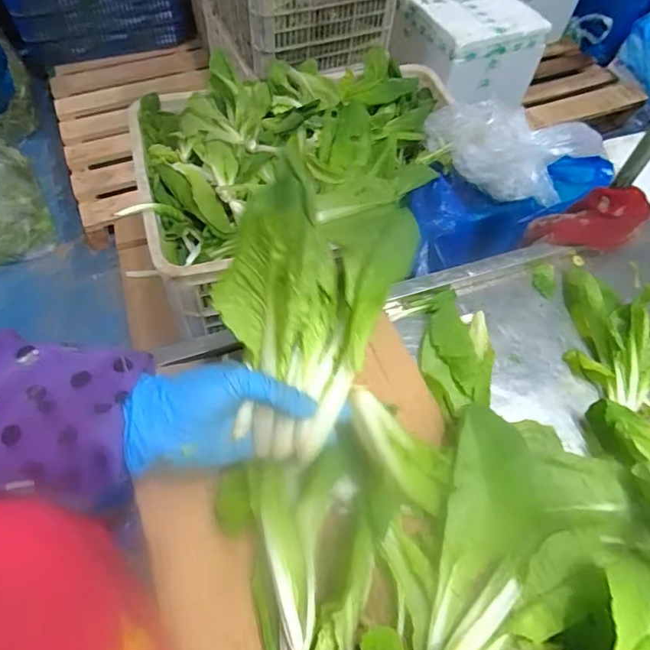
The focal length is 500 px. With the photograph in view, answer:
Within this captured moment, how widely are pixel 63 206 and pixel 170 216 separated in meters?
0.973

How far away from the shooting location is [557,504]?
438 millimetres

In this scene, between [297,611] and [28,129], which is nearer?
[297,611]

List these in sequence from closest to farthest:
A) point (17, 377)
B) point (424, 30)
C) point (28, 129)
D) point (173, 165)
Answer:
point (17, 377), point (173, 165), point (424, 30), point (28, 129)

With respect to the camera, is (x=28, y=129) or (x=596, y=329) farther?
(x=28, y=129)

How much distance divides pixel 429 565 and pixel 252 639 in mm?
146

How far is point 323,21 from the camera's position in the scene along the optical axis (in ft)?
3.899

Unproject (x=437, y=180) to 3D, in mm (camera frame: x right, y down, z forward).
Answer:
(179, -233, 790)

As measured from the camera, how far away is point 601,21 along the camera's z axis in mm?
1884

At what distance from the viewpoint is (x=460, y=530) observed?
16.43 inches

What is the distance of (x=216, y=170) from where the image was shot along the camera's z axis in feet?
2.505

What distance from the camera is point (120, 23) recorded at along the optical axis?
1.614 meters

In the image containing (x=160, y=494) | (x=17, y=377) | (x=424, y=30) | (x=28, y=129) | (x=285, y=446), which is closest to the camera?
(x=17, y=377)

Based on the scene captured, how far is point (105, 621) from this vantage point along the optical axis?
25.2cm

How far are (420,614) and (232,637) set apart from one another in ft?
0.466

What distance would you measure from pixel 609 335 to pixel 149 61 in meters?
1.797

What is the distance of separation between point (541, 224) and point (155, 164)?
585 millimetres

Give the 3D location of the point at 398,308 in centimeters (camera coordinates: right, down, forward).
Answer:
(8.0, -2.1, 56.0)

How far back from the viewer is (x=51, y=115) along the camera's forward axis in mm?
1609

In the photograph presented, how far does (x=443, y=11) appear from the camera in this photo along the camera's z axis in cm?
144.7

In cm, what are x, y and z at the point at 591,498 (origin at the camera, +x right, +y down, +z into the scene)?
(22.4, 14.3, 44.3)

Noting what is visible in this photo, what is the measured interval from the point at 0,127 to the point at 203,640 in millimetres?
1621

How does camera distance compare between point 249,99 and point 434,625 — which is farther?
point 249,99
